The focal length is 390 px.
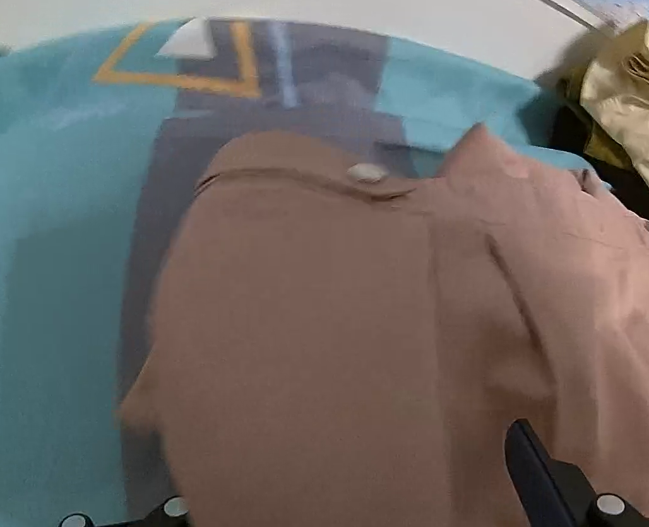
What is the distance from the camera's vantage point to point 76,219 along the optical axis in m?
0.181

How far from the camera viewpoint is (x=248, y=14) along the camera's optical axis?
26.2 cm

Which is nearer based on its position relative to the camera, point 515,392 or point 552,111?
point 515,392

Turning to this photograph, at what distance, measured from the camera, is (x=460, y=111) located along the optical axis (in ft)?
1.119

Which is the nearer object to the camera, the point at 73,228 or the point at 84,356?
the point at 84,356

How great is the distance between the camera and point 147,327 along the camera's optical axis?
0.156 m

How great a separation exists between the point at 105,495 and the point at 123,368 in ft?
0.173

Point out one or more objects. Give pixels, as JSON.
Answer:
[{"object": "dusty-pink buttoned garment", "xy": [391, 350]}]

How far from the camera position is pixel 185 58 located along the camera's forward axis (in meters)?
0.265

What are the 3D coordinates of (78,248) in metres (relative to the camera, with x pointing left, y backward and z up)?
(0.127, -0.171, 0.014)

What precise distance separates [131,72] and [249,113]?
0.114 meters

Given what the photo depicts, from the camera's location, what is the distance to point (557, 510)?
62mm

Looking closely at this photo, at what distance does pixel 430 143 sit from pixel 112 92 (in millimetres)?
259

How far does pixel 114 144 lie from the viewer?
22.1 centimetres

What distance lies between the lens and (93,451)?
0.121 metres

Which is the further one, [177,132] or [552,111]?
[552,111]

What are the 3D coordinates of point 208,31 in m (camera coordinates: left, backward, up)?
(0.097, -0.257, 0.185)

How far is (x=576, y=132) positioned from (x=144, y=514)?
0.468 meters
